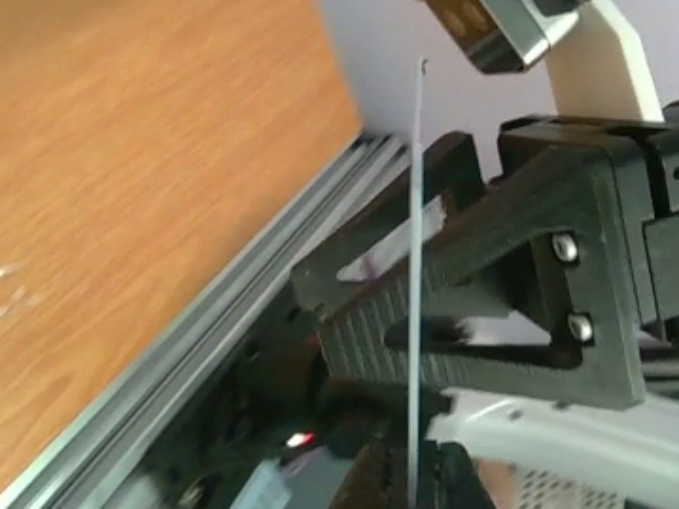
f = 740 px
Depth of the spot at pixel 591,190 from the viewer? No need to be exact. The spot at pixel 591,190 is at a depth of 168 millimeters.
Depth of the spot at pixel 254,146 from the viewer? No need to be exact. The spot at pixel 254,146 is at a depth of 544 millimeters.
Depth of the spot at pixel 558,398 from the viewer? No need to be exact. The spot at pixel 558,398 is at a depth of 186 millimeters.
Depth of the spot at pixel 375,142 from the viewer? No need to be exact. The spot at pixel 375,142 is at a depth of 714 millimeters.
Depth of the spot at pixel 358,349 from the viewer? No need to be exact. The spot at pixel 358,349 is at a depth of 187 millimeters.
Depth of the spot at pixel 135,65 from the viewer? No need to be exact. The spot at pixel 135,65 is at a depth of 453 millimeters.
How far away from the viewer does the spot at pixel 16,135 sit? No need to be exact. The camera sees the spot at pixel 16,135 at a depth of 386 millimeters.
